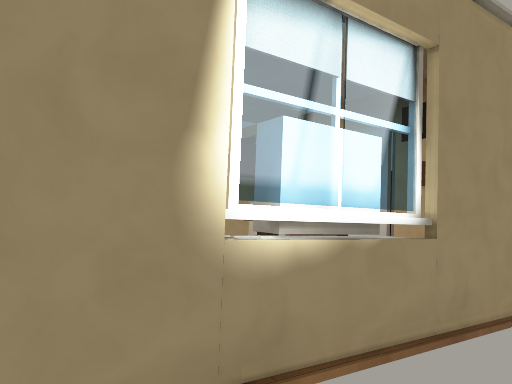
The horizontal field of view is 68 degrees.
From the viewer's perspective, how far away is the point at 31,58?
139.8cm

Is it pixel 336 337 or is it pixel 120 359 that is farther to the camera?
pixel 336 337

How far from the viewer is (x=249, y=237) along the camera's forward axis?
6.919 ft

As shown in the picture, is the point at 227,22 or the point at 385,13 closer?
the point at 227,22

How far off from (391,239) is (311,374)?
40.61 inches

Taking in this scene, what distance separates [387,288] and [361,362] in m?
0.52

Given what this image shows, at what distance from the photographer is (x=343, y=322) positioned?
225.9 centimetres

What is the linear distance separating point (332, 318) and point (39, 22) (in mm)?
2016

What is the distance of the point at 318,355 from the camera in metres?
2.14

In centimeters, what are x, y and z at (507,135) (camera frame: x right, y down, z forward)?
(231.4, -52.0, 349.7)

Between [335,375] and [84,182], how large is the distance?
163.8cm

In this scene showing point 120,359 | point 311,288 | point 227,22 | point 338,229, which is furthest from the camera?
point 338,229

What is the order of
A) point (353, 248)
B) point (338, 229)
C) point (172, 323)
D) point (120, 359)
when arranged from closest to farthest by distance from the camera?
point (120, 359)
point (172, 323)
point (353, 248)
point (338, 229)

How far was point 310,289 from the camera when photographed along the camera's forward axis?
2.12 metres

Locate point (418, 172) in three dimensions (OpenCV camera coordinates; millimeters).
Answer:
(1233, -148, 2884)

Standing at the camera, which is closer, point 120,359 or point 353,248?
point 120,359

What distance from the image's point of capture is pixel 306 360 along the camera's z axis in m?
2.09

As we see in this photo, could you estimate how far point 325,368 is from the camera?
82.25 inches

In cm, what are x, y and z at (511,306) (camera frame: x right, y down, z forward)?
(232.4, 104.1, 345.7)

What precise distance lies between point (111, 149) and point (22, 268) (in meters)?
0.54

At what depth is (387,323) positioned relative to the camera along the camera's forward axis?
2.48 metres

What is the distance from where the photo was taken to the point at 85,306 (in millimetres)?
1478

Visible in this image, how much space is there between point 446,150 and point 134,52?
239.2 centimetres
